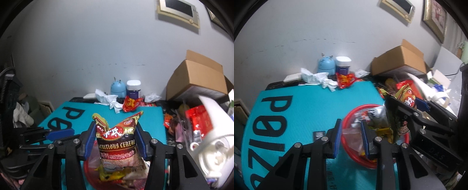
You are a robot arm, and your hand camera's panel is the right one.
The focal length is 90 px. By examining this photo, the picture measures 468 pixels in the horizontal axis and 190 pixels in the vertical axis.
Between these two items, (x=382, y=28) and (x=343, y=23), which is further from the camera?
(x=382, y=28)

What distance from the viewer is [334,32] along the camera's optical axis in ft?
1.049

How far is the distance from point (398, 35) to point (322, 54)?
0.450m

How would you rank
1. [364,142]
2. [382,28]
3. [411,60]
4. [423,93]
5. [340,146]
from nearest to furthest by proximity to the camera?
1. [364,142]
2. [340,146]
3. [423,93]
4. [411,60]
5. [382,28]

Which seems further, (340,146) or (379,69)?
(379,69)

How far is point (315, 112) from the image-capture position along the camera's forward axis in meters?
0.275

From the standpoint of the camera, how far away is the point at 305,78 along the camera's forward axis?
34.8 centimetres

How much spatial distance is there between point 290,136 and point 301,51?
357mm

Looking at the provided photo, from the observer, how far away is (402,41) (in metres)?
0.265

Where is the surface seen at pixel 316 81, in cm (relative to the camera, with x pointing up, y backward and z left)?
(7.5, -36.2, 14.6)

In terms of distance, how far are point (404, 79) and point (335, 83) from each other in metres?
0.316

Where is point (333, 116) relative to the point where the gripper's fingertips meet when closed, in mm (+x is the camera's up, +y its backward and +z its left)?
(-20, -147, 53)

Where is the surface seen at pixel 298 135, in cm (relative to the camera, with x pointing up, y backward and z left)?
(-10.2, -20.9, 14.8)

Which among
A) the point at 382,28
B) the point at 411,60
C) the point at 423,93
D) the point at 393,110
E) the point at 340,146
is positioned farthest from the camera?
the point at 382,28

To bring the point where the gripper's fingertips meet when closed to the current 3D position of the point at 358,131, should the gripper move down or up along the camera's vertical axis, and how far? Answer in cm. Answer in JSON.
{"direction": "down", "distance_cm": 3.5}

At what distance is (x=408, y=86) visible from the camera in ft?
0.430

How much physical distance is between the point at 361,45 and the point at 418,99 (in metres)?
0.391

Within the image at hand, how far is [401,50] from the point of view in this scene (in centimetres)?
27.5

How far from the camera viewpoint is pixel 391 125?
0.121 m

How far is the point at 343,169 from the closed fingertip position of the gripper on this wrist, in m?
0.142

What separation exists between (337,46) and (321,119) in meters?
0.331

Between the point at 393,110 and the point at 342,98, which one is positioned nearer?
the point at 393,110

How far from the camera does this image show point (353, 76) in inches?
15.75

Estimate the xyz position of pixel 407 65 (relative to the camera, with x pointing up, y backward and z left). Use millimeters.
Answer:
(132, -285, -226)

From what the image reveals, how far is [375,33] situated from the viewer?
0.358 m

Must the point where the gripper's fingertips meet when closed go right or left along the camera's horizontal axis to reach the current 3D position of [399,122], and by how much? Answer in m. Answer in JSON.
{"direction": "right", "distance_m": 0.068}

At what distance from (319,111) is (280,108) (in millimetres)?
154
